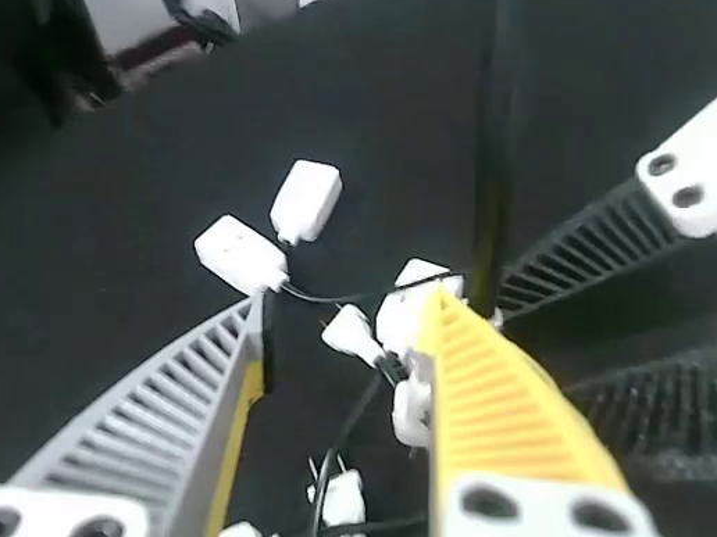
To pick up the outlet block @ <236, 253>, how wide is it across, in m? Roughly 0.034 m.
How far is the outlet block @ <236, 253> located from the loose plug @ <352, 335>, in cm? 8.1 cm
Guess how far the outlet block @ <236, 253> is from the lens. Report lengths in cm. Looks like 35.5 cm.
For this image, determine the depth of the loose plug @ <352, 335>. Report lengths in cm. About 32.0 cm.
